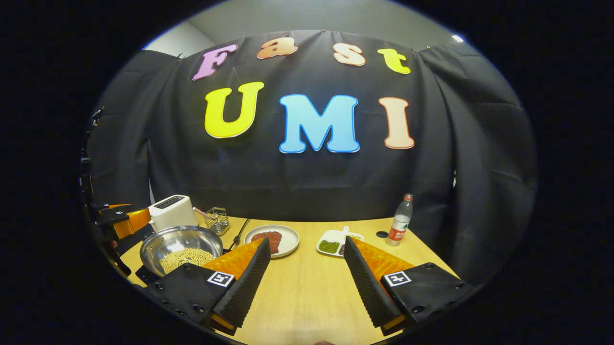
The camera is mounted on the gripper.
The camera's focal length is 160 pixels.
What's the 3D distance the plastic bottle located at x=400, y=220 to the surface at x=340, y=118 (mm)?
548 millimetres
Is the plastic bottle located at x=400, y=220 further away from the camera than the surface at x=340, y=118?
no
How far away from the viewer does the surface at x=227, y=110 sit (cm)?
63.8 centimetres
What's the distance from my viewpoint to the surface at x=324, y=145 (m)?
0.671 metres
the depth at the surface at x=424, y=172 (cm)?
66.8 centimetres
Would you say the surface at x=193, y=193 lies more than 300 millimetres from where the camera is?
yes
